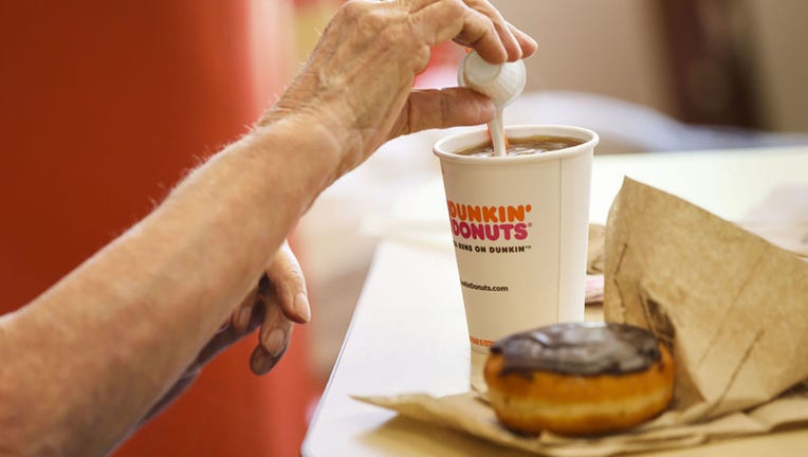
What depth would a depth sensor at the camera report for the cup rim located at (515, 132)? In centimeters, please. Answer: That's 83.7cm.
Please report the distance between the lens and the chocolate frosted donut located at (580, 378). In centimeters, please. Answer: I'd say 64.7cm.
What's the distance to pixel (116, 157) from the camera position? In centimeters, please. Answer: Roughly 110.9cm.
Let me know the depth of pixel (465, 197). In centimeters, please. Answer: Estimated at 77.8cm.
For the log: distance between the cup rim located at (515, 132) and the chocolate frosted donut located at (580, 378)? In centimeters, please. Answer: Around 22.6cm, point to point.
